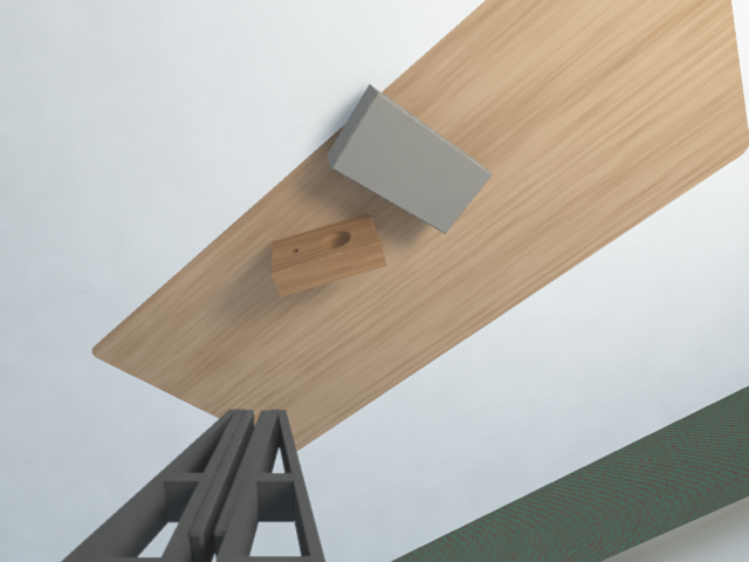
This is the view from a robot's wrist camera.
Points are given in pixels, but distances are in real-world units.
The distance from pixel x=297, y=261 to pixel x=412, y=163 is 102mm.
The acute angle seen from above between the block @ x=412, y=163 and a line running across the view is 34°.
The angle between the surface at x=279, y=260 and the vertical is 0°.
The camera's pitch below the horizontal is 54°.
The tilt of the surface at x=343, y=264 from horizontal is 0°.
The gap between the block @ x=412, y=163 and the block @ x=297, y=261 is 22mm.
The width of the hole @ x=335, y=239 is 23mm.
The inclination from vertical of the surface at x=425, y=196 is 90°.
